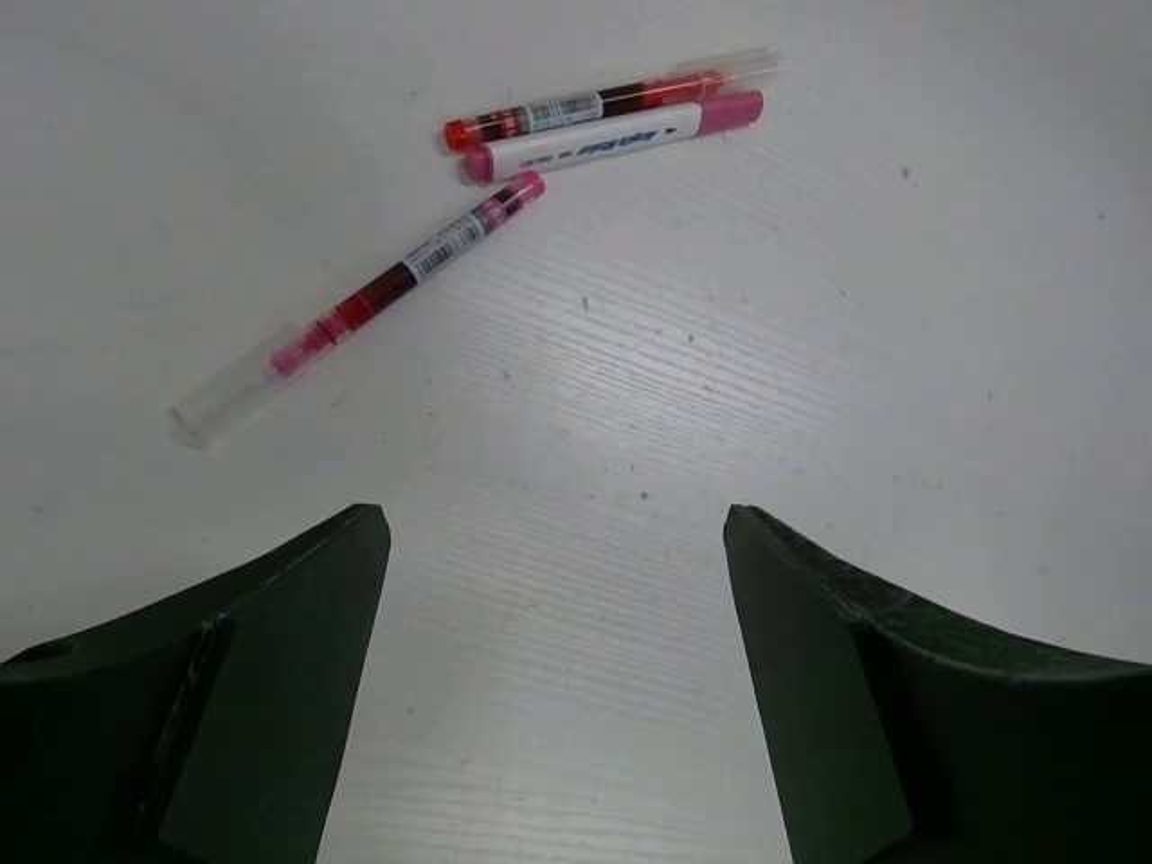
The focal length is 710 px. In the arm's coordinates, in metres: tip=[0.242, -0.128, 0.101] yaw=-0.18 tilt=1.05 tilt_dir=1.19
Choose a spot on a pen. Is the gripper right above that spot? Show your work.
Pen: pixel (562, 148)
Going straight down, the gripper lands at: (476, 524)
Gap right in the image ≈ 0.028 m
Gap up in the image ≈ 0.133 m
Image right, in the arm's axes = (cos(yaw), sin(yaw)) = (cos(-0.18), sin(-0.18)) = (0.984, -0.179)
Image up, in the arm's axes = (-sin(yaw), cos(yaw)) = (0.179, 0.984)
Move = gap right × image right + gap up × image up = 0.028 × (0.984, -0.179) + 0.133 × (0.179, 0.984) = (0.051, 0.126) m
Target = tip + move = (0.242, -0.128) + (0.051, 0.126) = (0.293, -0.002) m
Distance to move = √(0.051² + 0.126²) = 0.136 m
Lined up (within 0.02 m)? 0.136 ≥ 0.02, so no
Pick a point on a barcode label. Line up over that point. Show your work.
Barcode label: pixel (461, 234)
Going straight down, the gripper lands at: (476, 524)
Gap right in the image ≈ -0.008 m
Gap up in the image ≈ 0.096 m
Image right, in the arm's axes = (cos(yaw), sin(yaw)) = (cos(-0.18), sin(-0.18)) = (0.984, -0.179)
Image up, in the arm's axes = (-sin(yaw), cos(yaw)) = (0.179, 0.984)
Move = gap right × image right + gap up × image up = -0.008 × (0.984, -0.179) + 0.096 × (0.179, 0.984) = (0.009, 0.096) m
Target = tip + move = (0.242, -0.128) + (0.009, 0.096) = (0.251, -0.032) m
Distance to move = √(0.009² + 0.096²) = 0.096 m
Lined up before moving (within 0.02 m)? 0.096 ≥ 0.02, so no
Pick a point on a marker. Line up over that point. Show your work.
Marker: pixel (258, 377)
Going straight down, the gripper lands at: (476, 524)
Gap right in the image ≈ -0.069 m
Gap up in the image ≈ 0.046 m
Image right, in the arm's axes = (cos(yaw), sin(yaw)) = (cos(-0.18), sin(-0.18)) = (0.984, -0.179)
Image up, in the arm's axes = (-sin(yaw), cos(yaw)) = (0.179, 0.984)
Move = gap right × image right + gap up × image up = -0.069 × (0.984, -0.179) + 0.046 × (0.179, 0.984) = (-0.060, 0.058) m
Target = tip + move = (0.242, -0.128) + (-0.060, 0.058) = (0.182, -0.070) m
Distance to move = √((-0.060)² + 0.058²) = 0.083 m
Lined up before moving (within 0.02 m)? 0.083 ≥ 0.02, so no
